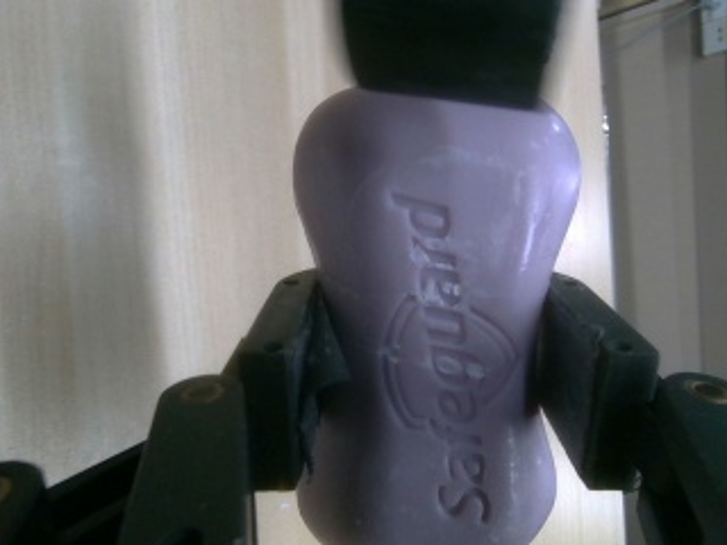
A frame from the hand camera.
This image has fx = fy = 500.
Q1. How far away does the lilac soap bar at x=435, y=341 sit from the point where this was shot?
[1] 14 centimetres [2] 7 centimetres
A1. 2

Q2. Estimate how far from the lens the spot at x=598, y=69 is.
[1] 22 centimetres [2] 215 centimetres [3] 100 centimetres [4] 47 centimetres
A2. 4

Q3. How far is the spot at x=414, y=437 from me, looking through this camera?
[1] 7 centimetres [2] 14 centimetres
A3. 1

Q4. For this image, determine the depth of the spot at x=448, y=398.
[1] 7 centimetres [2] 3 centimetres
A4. 1

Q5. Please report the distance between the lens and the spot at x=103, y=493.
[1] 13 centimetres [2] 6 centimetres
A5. 2

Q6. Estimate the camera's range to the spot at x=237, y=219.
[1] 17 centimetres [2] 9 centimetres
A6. 1

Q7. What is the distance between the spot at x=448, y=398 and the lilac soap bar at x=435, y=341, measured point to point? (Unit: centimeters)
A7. 1 centimetre.

